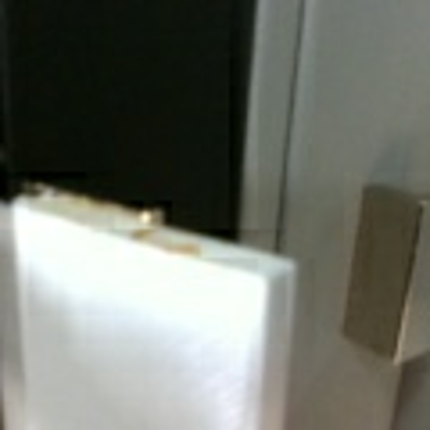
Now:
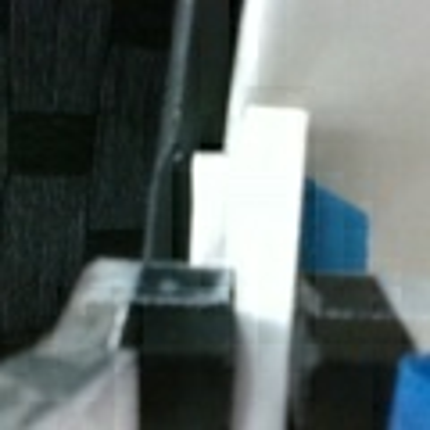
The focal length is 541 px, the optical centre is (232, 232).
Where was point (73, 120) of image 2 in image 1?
out of view
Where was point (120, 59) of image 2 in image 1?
out of view
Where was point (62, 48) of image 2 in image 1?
out of view
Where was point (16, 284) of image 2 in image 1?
out of view
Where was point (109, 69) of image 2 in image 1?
out of view
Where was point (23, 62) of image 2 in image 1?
out of view
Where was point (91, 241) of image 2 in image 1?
out of view
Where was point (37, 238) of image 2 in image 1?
out of view
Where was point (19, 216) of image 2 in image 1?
out of view
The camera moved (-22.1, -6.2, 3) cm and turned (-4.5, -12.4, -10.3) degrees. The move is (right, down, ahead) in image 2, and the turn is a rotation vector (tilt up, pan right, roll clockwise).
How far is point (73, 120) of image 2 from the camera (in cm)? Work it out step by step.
Same point in image 1: out of view, so can't triangulate
Depth by eye ≈ 23.8 cm
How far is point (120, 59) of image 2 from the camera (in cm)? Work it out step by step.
Same point in image 1: out of view, so can't triangulate
Depth by eye ≈ 23.3 cm
